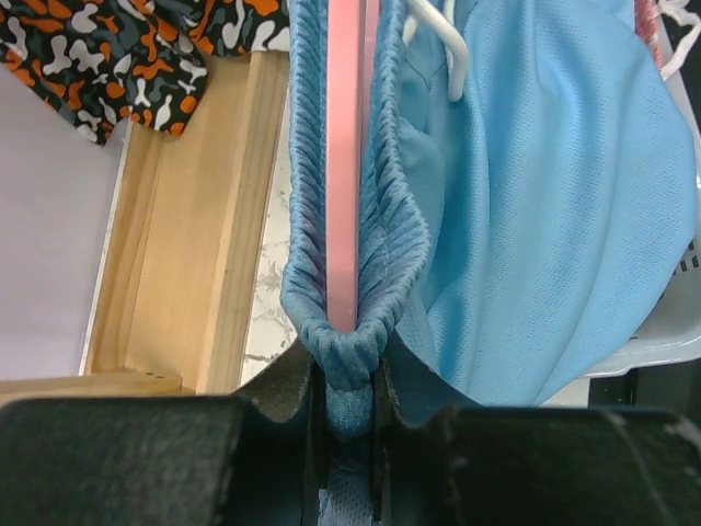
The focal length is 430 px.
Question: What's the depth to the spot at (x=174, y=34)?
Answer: 53.0 centimeters

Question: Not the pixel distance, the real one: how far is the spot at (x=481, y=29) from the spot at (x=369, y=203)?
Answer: 15.2 centimeters

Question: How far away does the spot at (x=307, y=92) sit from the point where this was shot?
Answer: 11.9 centimeters

